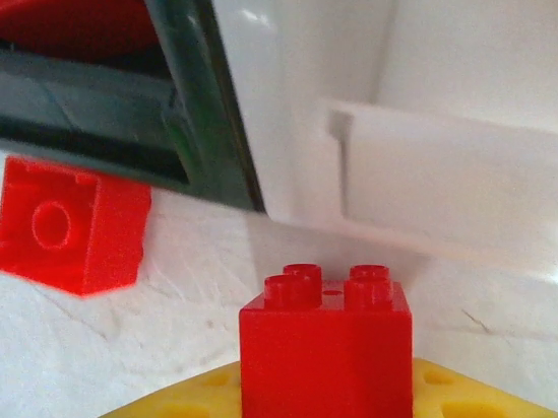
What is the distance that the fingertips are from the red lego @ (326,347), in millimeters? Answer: about 29 mm
